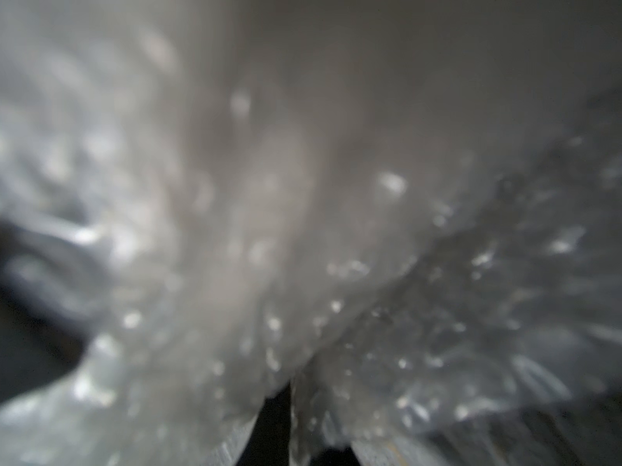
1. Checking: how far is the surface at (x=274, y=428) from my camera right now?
That's 6.7 cm.
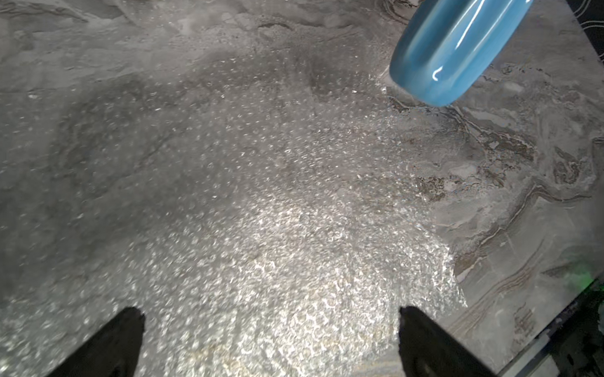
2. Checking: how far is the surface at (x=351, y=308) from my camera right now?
That's 27.5 cm.
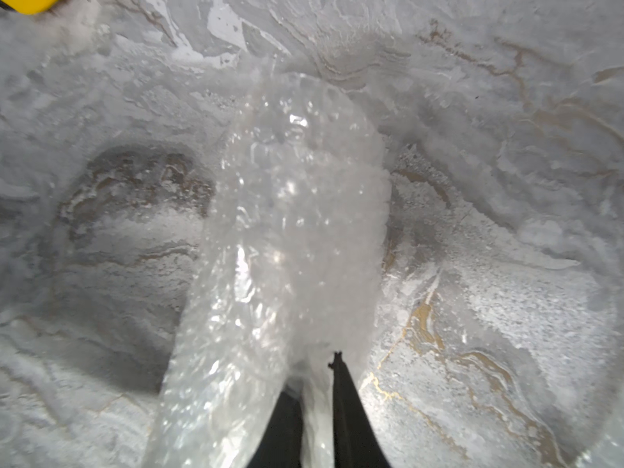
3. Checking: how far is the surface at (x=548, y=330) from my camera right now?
That's 15.0 cm.
